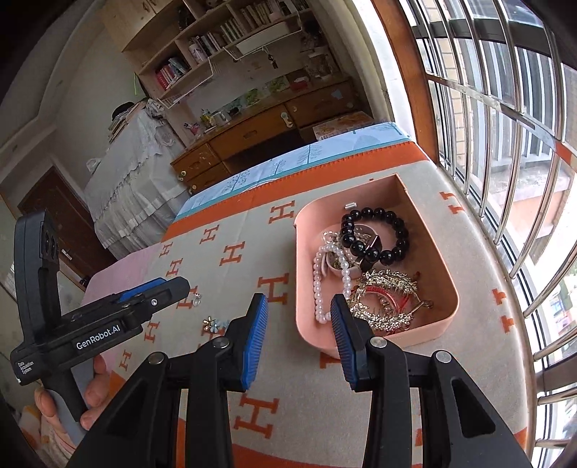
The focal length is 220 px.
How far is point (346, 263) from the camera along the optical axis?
0.22m

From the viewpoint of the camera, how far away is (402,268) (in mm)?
201

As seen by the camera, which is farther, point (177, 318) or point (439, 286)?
point (177, 318)

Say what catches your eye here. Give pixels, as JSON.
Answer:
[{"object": "pearl strand", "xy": [319, 284]}, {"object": "bookshelf", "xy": [216, 39]}, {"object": "black bead bracelet", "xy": [375, 230]}]

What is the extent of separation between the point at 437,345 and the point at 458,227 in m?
0.14

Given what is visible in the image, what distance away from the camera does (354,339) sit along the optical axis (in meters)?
0.08

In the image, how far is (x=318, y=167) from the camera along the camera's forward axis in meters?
0.40

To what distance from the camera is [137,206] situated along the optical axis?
1.57 meters

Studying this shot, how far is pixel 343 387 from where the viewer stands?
0.495 feet

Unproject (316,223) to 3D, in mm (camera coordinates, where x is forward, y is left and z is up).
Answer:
(275, -24, 24)

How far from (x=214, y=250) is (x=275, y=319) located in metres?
0.19

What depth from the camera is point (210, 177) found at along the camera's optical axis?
51.23 inches

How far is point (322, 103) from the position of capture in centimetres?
92.3

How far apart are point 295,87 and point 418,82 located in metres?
0.76

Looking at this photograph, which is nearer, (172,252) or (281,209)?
(281,209)

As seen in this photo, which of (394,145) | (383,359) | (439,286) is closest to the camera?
(383,359)

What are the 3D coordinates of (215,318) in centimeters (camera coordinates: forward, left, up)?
(25.8, 10.4, -9.7)

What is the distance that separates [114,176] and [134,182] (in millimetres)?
322
